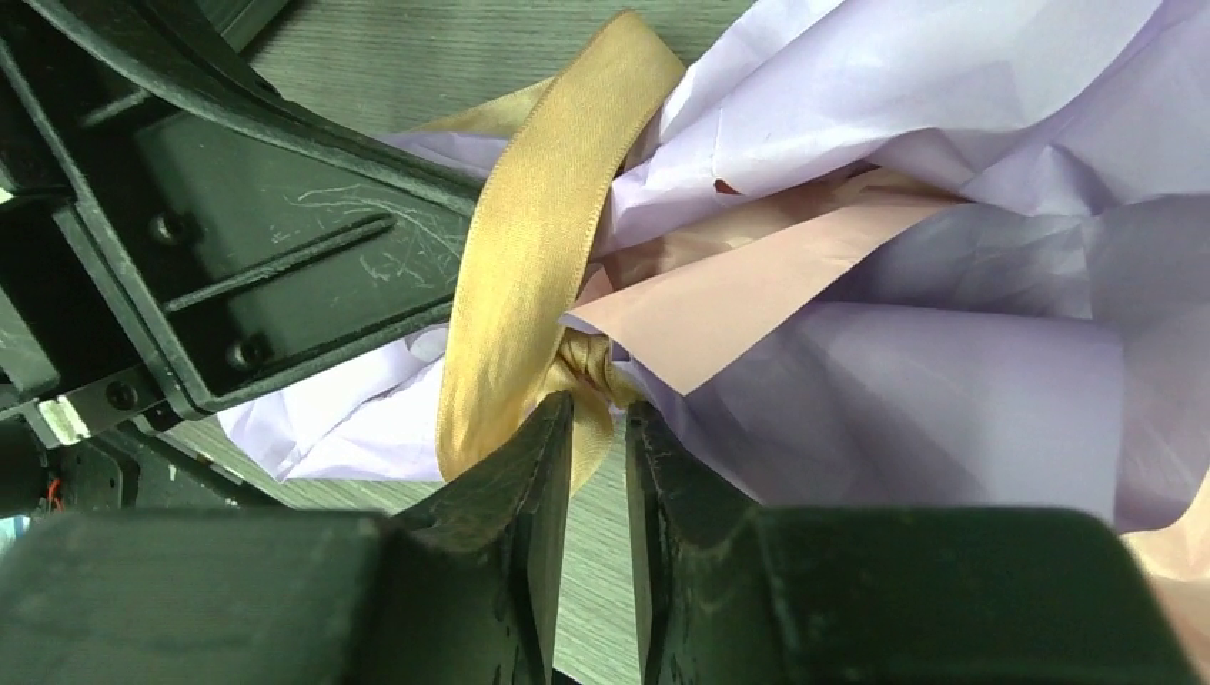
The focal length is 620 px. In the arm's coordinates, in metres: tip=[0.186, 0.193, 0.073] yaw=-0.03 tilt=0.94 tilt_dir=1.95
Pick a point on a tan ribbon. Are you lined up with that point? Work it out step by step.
Tan ribbon: pixel (518, 360)
Spot straight below the gripper: (600, 413)
Offset right in the image ≈ -0.006 m
Offset up in the image ≈ 0.014 m
Image right, in the arm's axes = (cos(yaw), sin(yaw)) = (cos(-0.03), sin(-0.03)) = (1.000, -0.030)
Image up, in the arm's axes = (-sin(yaw), cos(yaw)) = (0.030, 1.000)
Move = offset right × image right + offset up × image up = -0.006 × (1.000, -0.030) + 0.014 × (0.030, 1.000) = (-0.006, 0.014) m
Goal = tip + move = (0.186, 0.193) + (-0.006, 0.014) = (0.180, 0.207) m
Distance to move = √((-0.006)² + 0.014²) = 0.015 m
Lined up (within 0.02 m)? 0.015 < 0.02, so yes
